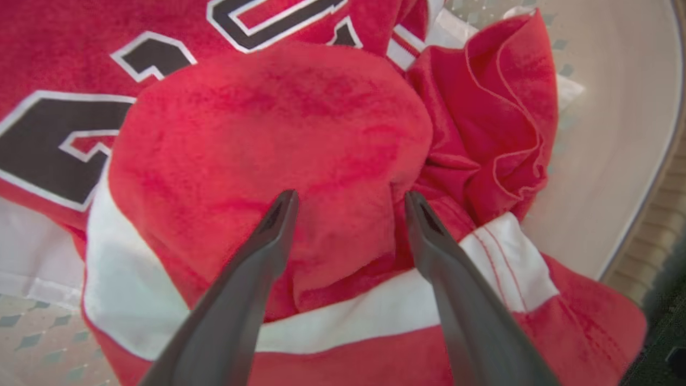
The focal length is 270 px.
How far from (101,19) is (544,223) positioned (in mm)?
336

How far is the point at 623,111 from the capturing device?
251 mm

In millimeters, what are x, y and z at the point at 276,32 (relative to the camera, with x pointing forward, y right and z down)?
(119, -31, -75)

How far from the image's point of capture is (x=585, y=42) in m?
0.239

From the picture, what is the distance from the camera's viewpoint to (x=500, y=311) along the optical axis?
0.061m

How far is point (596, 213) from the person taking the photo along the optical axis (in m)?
0.255

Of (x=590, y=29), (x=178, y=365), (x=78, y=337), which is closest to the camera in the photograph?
(x=178, y=365)

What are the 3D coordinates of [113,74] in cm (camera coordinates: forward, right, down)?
(10.2, -9.3, -4.8)

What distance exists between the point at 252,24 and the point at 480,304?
13.7cm

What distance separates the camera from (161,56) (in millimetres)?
109

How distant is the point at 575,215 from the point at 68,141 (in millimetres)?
373

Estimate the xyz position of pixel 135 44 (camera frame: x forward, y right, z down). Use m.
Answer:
(0.101, -0.084, -0.060)

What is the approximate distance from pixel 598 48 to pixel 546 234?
19.3 centimetres

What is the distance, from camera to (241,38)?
11.7 cm

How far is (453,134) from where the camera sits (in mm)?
129

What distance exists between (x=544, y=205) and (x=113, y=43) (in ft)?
1.068

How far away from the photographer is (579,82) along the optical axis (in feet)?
0.792

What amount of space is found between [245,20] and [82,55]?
0.064m

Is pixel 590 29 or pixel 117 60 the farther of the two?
pixel 590 29

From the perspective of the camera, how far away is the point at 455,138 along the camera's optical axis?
13.0cm

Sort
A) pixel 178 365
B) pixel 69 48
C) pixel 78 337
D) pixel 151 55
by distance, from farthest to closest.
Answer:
pixel 78 337 → pixel 151 55 → pixel 69 48 → pixel 178 365

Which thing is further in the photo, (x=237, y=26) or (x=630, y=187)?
(x=630, y=187)

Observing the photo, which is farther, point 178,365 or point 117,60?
point 117,60
